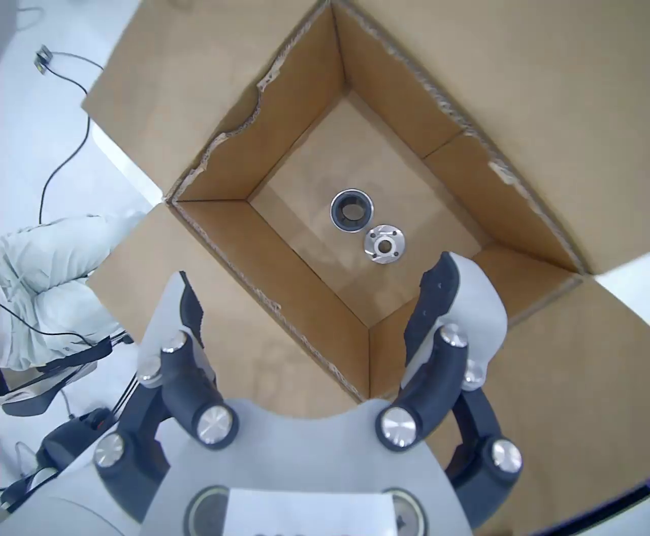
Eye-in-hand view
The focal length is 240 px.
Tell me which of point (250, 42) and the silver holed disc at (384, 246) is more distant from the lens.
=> silver holed disc at (384, 246)
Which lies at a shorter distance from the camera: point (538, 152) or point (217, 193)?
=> point (538, 152)
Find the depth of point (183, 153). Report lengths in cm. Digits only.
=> 22.1
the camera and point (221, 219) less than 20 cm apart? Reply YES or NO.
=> NO
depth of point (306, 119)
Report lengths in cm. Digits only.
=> 30.6
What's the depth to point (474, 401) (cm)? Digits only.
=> 7.4
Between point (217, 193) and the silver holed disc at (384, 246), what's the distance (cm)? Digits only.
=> 23.4
